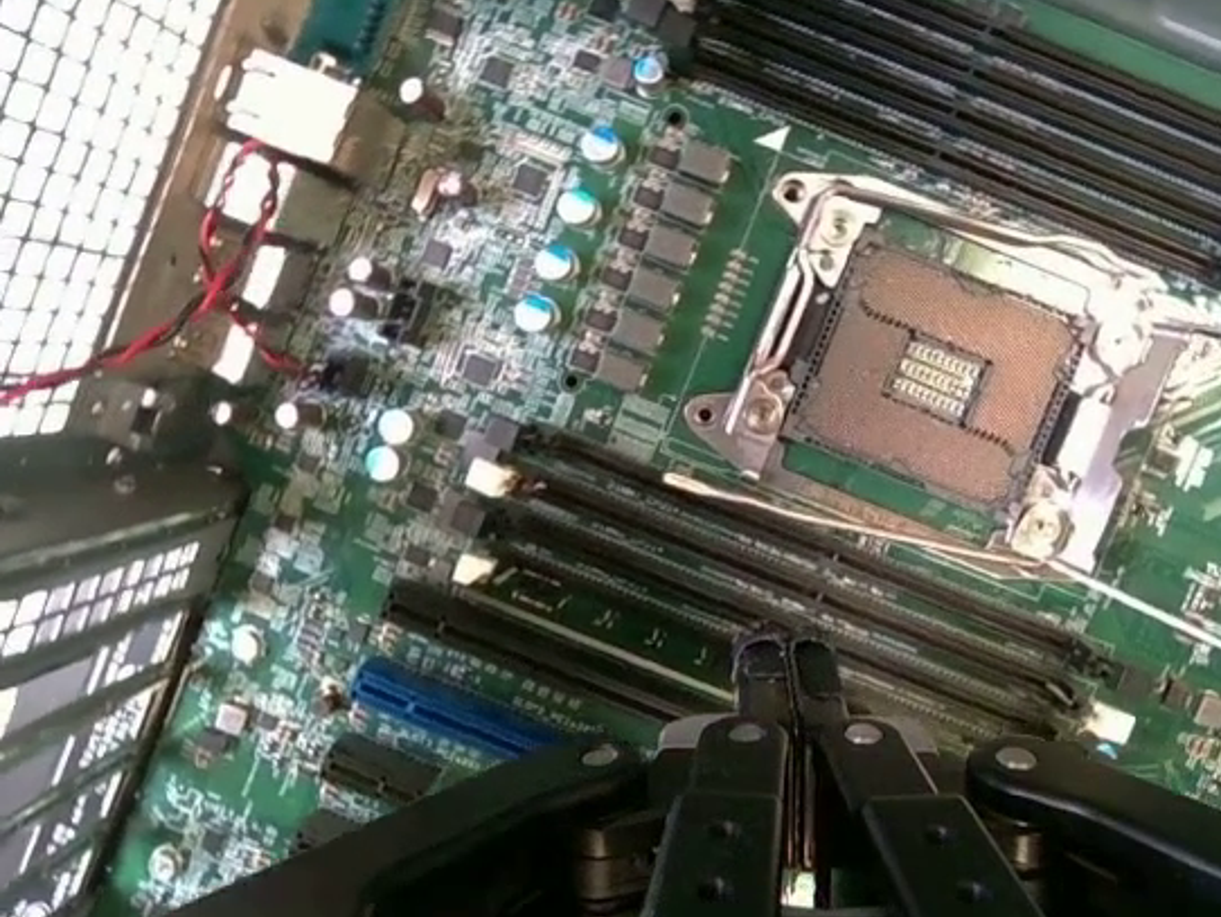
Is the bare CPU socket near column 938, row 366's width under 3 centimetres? No
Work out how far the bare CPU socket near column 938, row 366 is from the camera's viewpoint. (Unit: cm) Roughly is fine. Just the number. 21
